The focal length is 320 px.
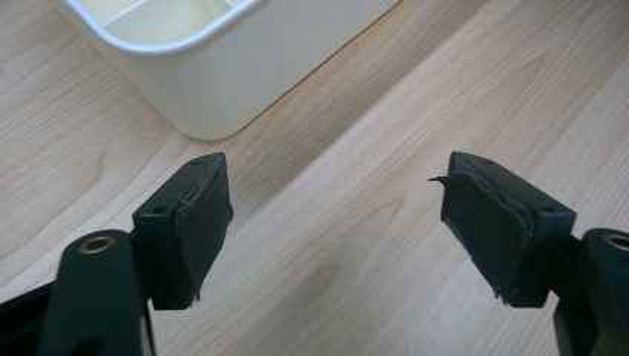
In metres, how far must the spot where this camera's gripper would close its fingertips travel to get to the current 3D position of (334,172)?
0.068

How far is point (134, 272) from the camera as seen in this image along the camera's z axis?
6.3 centimetres

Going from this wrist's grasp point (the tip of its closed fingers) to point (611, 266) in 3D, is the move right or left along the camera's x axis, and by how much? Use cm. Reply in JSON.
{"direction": "right", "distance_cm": 5.1}

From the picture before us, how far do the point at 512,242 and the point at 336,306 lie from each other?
0.096 m

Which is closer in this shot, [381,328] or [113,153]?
[381,328]

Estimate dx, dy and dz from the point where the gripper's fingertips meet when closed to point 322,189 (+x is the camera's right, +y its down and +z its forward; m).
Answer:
(0.000, 0.010, 0.064)

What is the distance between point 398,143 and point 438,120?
0.030 meters

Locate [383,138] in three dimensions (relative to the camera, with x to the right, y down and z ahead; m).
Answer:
(0.039, -0.023, 0.185)

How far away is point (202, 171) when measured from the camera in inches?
3.64

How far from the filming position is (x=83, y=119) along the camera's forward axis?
0.607ft

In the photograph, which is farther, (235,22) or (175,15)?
(175,15)

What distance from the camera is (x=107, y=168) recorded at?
17.4 cm

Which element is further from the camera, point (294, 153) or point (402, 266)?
point (294, 153)

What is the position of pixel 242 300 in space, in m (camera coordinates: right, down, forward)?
(-0.034, 0.057, 0.150)

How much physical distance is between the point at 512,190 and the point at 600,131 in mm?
169

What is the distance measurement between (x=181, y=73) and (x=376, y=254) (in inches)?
4.64

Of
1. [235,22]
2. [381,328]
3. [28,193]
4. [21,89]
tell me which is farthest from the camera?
[21,89]

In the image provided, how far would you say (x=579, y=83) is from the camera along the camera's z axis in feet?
0.668

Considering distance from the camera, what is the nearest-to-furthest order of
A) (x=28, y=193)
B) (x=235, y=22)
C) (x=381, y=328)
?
(x=235, y=22)
(x=381, y=328)
(x=28, y=193)

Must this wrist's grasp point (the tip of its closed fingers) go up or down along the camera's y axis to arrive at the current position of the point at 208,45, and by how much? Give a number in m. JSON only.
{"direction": "up", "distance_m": 0.043}

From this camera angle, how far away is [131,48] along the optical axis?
0.345ft

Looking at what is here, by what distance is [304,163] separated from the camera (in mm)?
177

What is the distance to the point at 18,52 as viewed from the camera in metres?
0.202

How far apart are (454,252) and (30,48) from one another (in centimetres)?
28.2

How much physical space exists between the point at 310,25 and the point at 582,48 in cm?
19.2

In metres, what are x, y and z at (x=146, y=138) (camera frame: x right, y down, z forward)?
(-0.095, -0.022, 0.181)

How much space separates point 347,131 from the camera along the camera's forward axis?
18.6 centimetres
